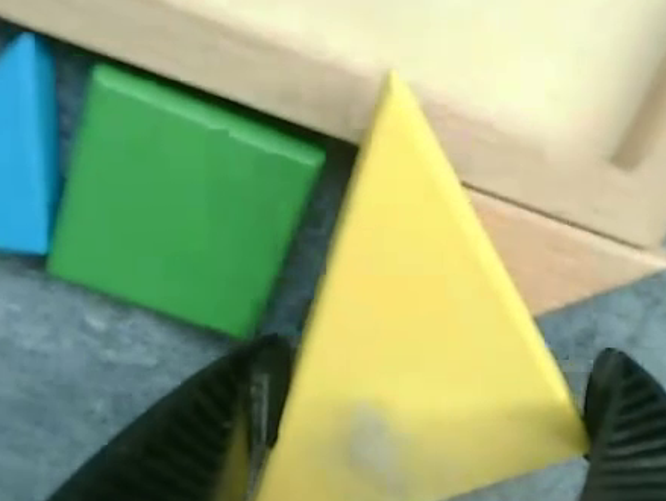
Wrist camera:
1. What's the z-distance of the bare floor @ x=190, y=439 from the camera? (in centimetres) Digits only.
9.6
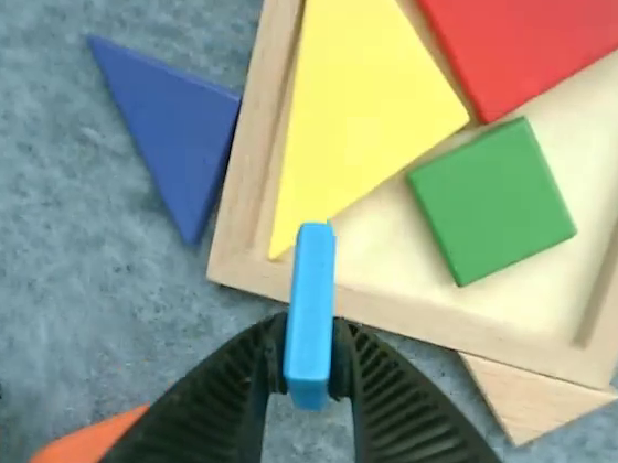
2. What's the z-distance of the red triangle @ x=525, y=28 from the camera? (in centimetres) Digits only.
12.5
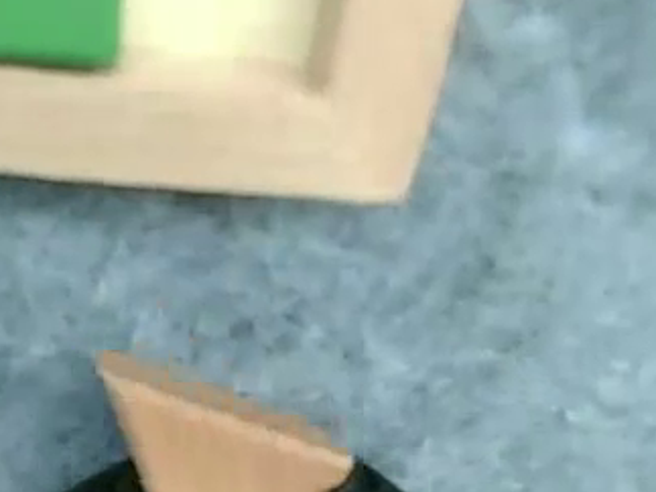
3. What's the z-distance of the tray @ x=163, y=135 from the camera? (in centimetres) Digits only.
8.0
